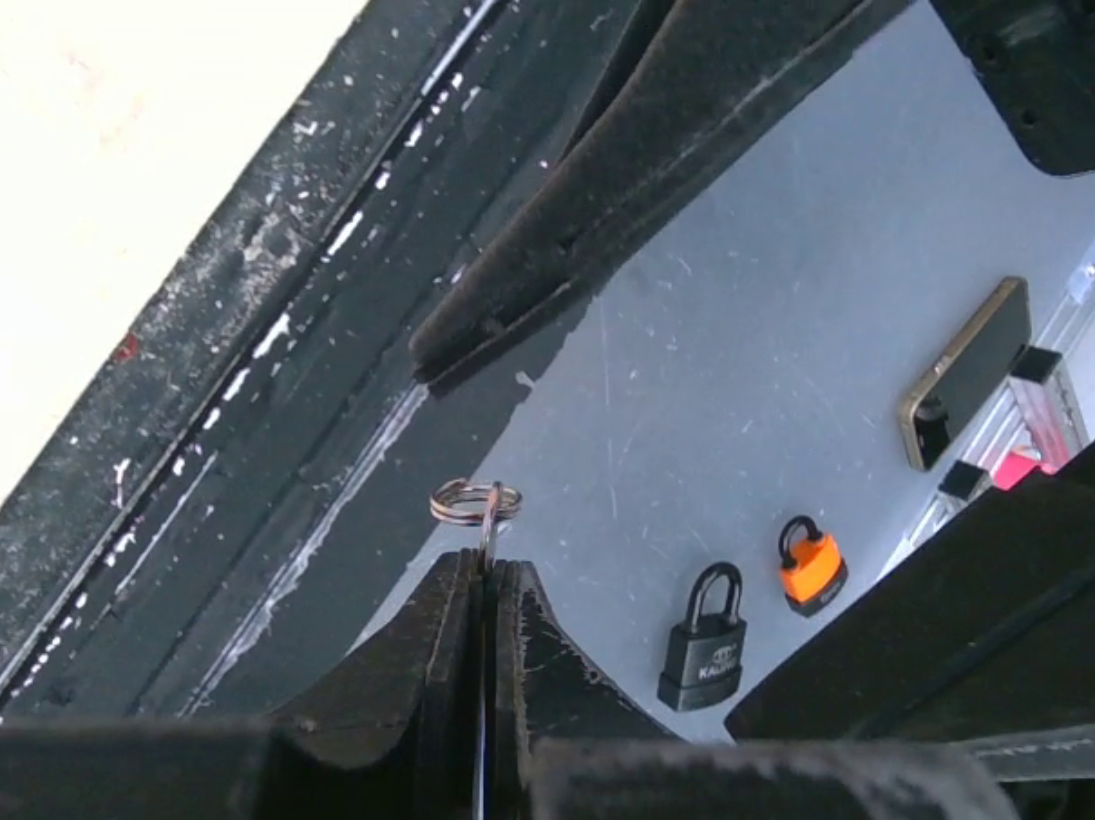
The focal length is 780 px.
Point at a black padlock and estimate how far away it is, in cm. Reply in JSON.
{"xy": [706, 638], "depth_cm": 46.3}
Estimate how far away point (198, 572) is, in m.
0.292
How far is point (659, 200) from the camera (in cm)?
8.9
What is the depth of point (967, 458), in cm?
63.9
